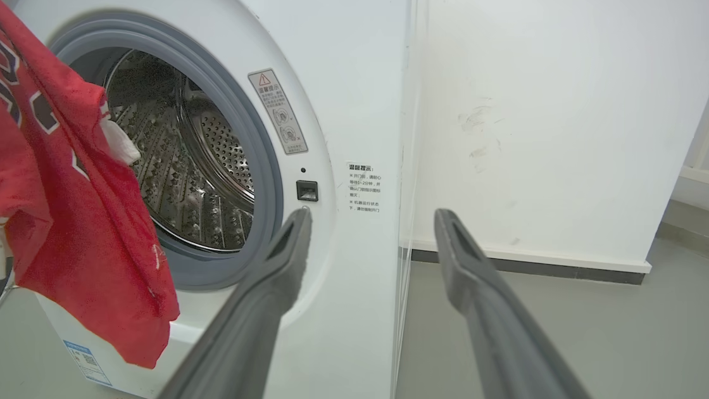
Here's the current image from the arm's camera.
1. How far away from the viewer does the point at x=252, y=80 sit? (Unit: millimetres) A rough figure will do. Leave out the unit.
298
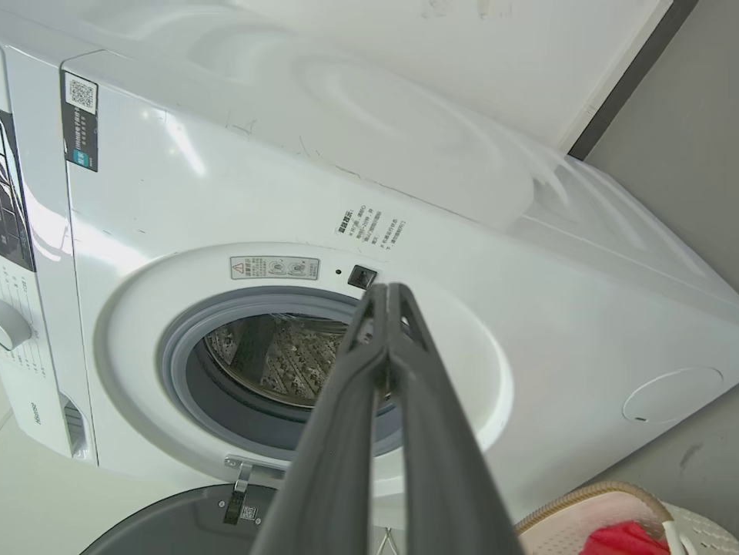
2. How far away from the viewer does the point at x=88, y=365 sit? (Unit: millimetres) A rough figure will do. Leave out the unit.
430
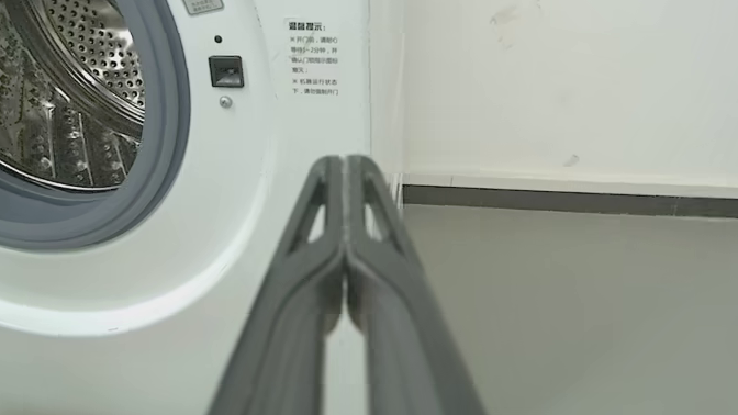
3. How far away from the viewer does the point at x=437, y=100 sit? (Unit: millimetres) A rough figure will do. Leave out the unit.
974
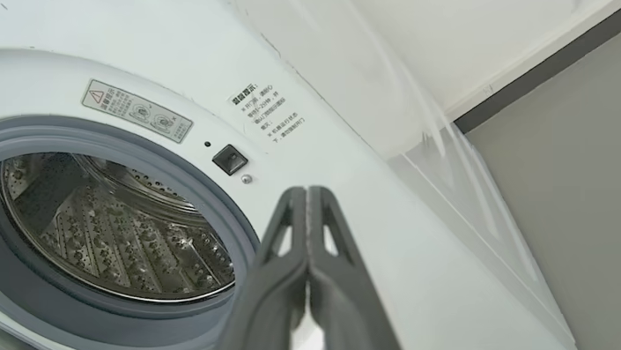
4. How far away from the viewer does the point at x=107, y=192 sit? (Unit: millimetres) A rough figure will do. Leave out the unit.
834
